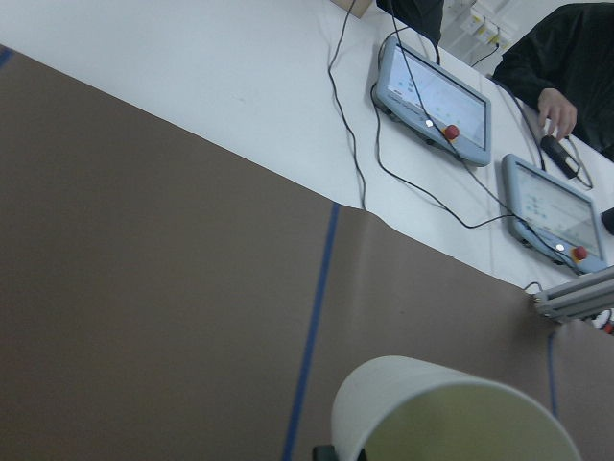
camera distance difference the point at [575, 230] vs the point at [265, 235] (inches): 19.5
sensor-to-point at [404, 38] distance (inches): 40.9
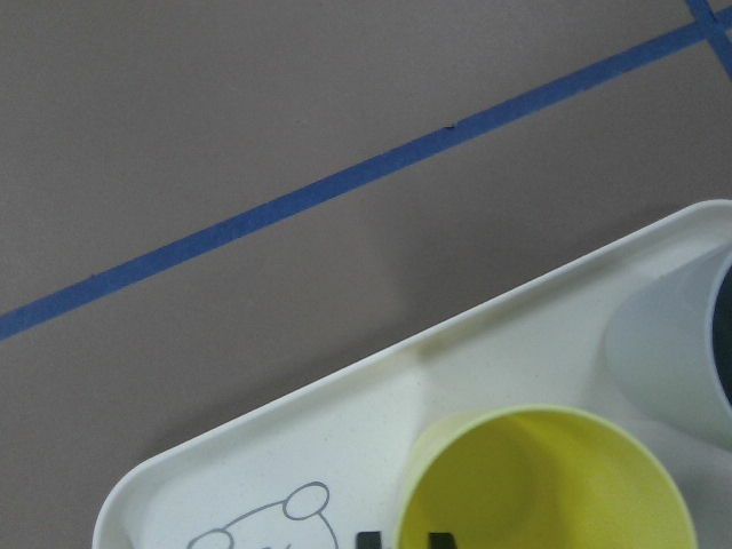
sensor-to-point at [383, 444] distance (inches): 8.5
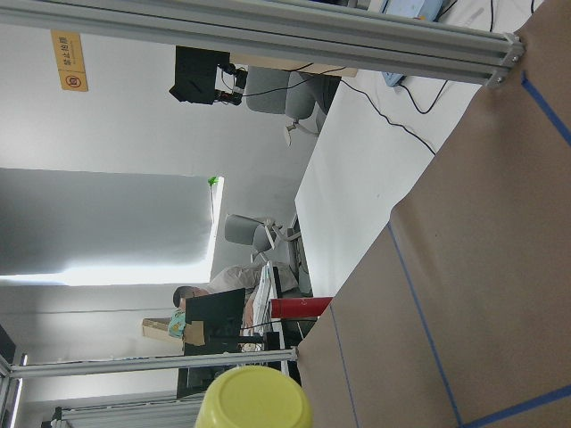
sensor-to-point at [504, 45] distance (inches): 20.6
